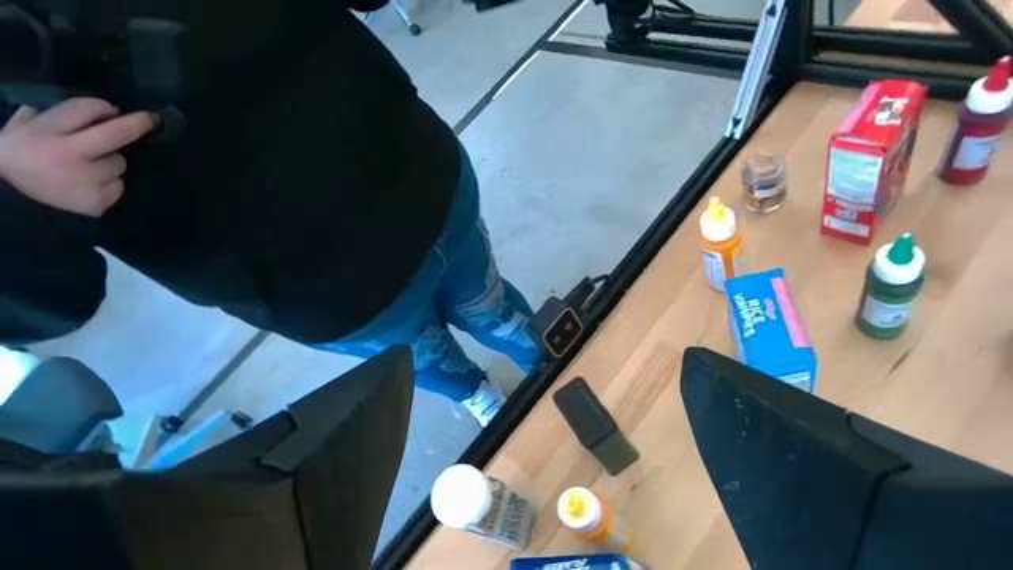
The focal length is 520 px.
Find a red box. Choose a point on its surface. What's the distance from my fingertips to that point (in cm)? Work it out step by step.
Where the fingertips would meet: at (553, 370), depth ≈ 10.9 cm
Red box: at (874, 136), depth ≈ 38.7 cm
Forward = object depth − fingertip depth = 38.7 − 10.9 = 27.8 cm
Right of the fingertips ≈ 27.1 cm
Down from the fingertips ≈ -12.9 cm
Distance = √(forward² + right² + down²) = √(27.8² + 27.1² + (-12.9)²) = 40.9 cm
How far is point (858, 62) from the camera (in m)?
0.577
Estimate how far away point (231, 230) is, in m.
0.501
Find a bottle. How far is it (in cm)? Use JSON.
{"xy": [895, 274], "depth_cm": 35.8}
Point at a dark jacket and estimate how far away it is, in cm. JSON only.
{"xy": [276, 216], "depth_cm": 51.9}
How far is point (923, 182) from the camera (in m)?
0.479
